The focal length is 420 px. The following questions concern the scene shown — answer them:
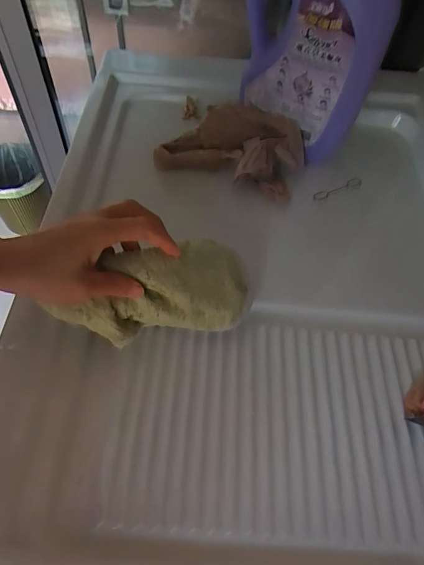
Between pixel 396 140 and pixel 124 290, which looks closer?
pixel 124 290

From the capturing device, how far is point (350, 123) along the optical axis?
0.557 metres

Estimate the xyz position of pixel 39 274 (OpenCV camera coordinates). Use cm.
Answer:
(-12.8, -0.6, 31.0)

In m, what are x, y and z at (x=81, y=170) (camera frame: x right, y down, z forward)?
(-0.296, -0.254, 0.942)

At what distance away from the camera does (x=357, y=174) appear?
0.570 meters

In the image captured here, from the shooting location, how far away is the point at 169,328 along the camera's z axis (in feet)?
1.406

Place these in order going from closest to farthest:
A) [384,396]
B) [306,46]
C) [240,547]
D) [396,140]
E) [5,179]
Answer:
[240,547], [384,396], [306,46], [396,140], [5,179]

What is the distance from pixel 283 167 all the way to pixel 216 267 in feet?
0.741

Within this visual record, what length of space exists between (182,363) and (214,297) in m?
0.090

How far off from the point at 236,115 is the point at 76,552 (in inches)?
20.35

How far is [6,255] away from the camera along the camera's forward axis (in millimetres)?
301

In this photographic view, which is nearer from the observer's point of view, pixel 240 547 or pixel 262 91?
pixel 240 547

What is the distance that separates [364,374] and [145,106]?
509 mm

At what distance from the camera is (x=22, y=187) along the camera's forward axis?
4.468 ft

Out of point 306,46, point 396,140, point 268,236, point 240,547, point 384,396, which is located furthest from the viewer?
point 268,236

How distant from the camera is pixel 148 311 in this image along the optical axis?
0.375 metres

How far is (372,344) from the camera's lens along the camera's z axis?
17.42 inches

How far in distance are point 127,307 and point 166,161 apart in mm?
259

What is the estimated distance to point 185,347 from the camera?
0.437m

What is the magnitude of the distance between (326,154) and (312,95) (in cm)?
9.2

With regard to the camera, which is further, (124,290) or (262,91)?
(262,91)

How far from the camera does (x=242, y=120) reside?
0.563 m

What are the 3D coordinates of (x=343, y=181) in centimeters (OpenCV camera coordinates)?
(17.9, -13.8, 56.8)
